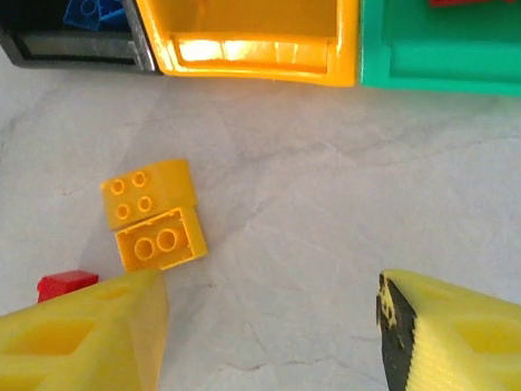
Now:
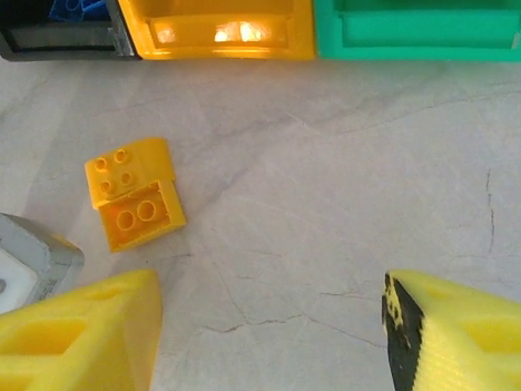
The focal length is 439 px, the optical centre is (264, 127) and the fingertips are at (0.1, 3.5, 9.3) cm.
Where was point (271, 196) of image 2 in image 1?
[300, 229]
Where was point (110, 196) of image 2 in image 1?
[128, 222]
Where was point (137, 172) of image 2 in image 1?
[157, 197]
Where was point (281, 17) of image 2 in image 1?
[320, 40]
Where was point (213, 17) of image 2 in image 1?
[244, 35]
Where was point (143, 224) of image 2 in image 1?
[163, 254]
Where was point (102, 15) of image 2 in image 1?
[122, 24]
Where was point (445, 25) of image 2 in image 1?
[508, 60]
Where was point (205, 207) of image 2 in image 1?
[228, 236]
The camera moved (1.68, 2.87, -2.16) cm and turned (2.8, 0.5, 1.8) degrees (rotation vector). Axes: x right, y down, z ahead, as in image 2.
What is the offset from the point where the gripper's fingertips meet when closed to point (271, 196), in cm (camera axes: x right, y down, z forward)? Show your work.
Same point in image 1: (300, 229)
Lens distortion: small
Without the rotation = (300, 229) rotated by (-2.8, -0.5, -1.8) degrees = (300, 251)
Shift in y = 251 - 196 = 55 px
Pixels from centre = 251 - 127 = 124 px
Depth = (focal length * move down - pixels from centre * move ahead) / shift = (439 * 2.87 - 124 * (-2.16)) / 55 = (1259.93 - (-267.84)) / 55 = 1527.77 / 55 = 27.8 cm
Right of the camera = (x - centre x) * depth / focal length = (271 - 264) * 27.8 / 439 = 0.4 cm
Down from the camera = (y - centre y) * depth / focal length = (196 - 127) * 27.8 / 439 = 4.4 cm
From the fingertips = (right, down, depth) - fingertips = (0.4, 4.4, 27.8) - (0.1, 3.5, 9.3) = (0.3, 0.9, 18.5) cm
Between the fingers? no
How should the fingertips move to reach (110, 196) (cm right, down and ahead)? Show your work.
Same point in image 1: (128, 222)
Lens distortion: small
Without the rotation = (128, 222) rotated by (-2.8, -0.5, -1.8) degrees = (126, 249)
Shift in y = 249 - 196 = 53 px
Pixels from centre = 249 - 127 = 122 px
Depth = (focal length * move down - pixels from centre * move ahead) / shift = (439 * 2.87 - 122 * (-2.16)) / 53 = (1259.93 - (-263.52)) / 53 = 1523.45 / 53 = 28.7 cm
Right of the camera = (x - centre x) * depth / focal length = (110 - 264) * 28.7 / 439 = -10.1 cm
Down from the camera = (y - centre y) * depth / focal length = (196 - 127) * 28.7 / 439 = 4.5 cm
From the fingertips = (right, down, depth) - fingertips = (-10.1, 4.5, 28.7) - (0.1, 3.5, 9.3) = (-10.2, 1.0, 19.4) cm
Between the fingers? no
